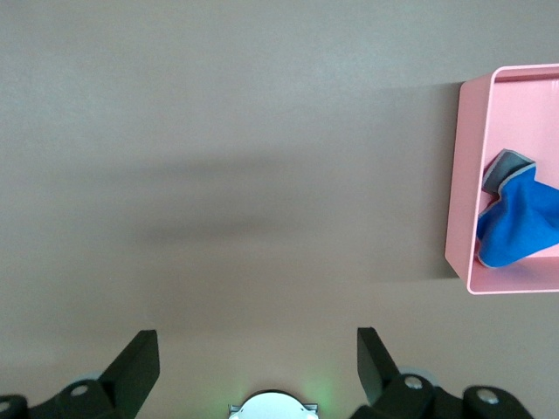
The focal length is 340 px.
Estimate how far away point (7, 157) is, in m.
0.569
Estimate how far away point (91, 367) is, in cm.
69.5
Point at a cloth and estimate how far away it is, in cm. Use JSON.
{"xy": [520, 223], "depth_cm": 50.4}
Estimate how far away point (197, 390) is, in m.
0.703
